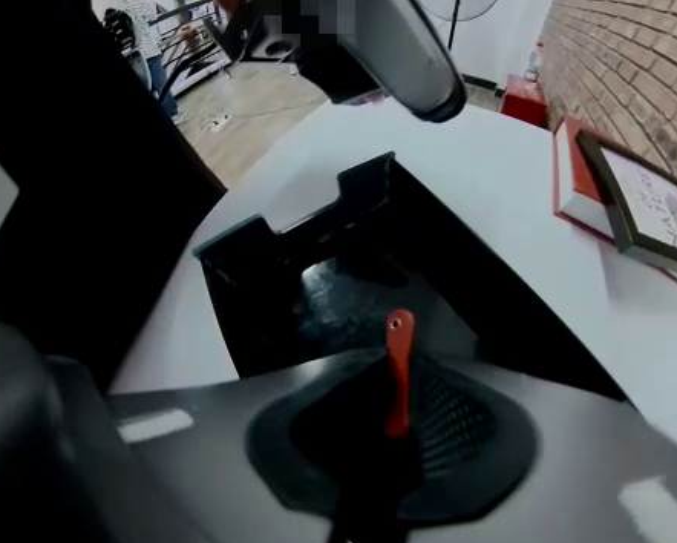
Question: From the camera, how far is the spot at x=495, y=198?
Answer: Maybe 16.4 cm.

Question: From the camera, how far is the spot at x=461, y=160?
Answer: Maybe 18.8 cm.

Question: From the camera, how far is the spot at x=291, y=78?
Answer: Maybe 174.6 cm.

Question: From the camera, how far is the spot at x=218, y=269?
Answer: Maybe 13.7 cm.

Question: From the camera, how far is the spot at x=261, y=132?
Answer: Maybe 138.9 cm.

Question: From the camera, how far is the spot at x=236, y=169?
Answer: Maybe 126.3 cm.

